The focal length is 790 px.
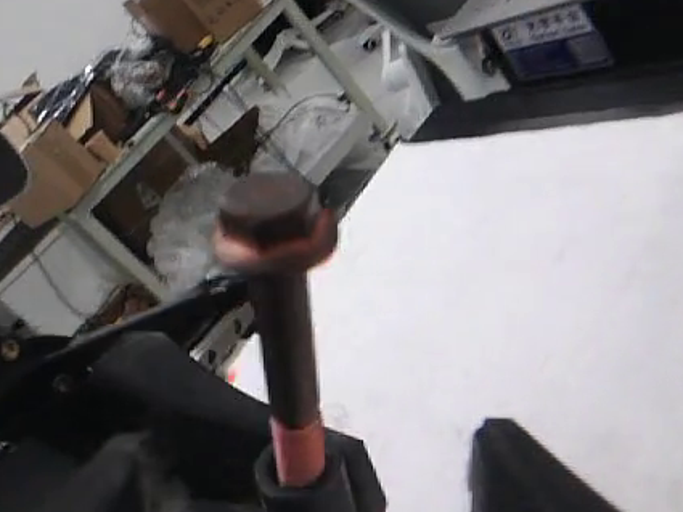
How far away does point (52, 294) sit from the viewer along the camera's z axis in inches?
101.48

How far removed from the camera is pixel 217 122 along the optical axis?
285.9cm

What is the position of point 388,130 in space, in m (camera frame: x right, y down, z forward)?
(0.164, -0.442, 2.782)

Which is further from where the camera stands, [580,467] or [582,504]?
[580,467]

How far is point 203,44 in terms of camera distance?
2018 mm

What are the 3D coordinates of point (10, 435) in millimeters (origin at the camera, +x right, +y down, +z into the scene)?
(-93, 51, 219)

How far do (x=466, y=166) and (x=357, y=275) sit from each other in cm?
15.5

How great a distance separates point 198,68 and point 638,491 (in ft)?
5.97

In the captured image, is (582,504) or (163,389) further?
(163,389)

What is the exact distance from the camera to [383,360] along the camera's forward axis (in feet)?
2.06

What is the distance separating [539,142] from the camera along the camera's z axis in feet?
2.39

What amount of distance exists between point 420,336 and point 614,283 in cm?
15.5

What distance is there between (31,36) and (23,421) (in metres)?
3.12

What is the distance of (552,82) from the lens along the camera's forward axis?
0.80m

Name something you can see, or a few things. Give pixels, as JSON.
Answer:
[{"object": "bolt", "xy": [286, 336]}]

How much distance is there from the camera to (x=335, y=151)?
281.1cm

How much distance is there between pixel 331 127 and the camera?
2.89m

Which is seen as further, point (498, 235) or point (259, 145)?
point (259, 145)
